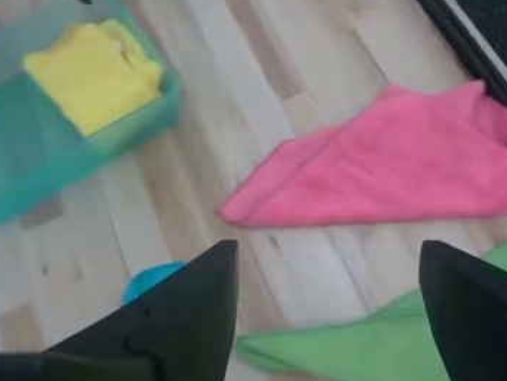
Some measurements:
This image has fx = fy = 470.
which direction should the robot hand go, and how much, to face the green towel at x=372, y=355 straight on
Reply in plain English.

Needs 0.070 meters right and 0.249 meters down to point at the green towel at x=372, y=355.

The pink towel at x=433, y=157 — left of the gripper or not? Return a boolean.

False

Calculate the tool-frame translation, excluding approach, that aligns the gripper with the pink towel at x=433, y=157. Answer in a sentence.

The in-plane displacement from the gripper axis to the pink towel at x=433, y=157 amounts to 0.151 meters right and 0.106 meters down.

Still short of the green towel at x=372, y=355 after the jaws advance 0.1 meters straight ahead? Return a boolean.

True

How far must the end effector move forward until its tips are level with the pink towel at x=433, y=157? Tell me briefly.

Close to 0.392 meters.

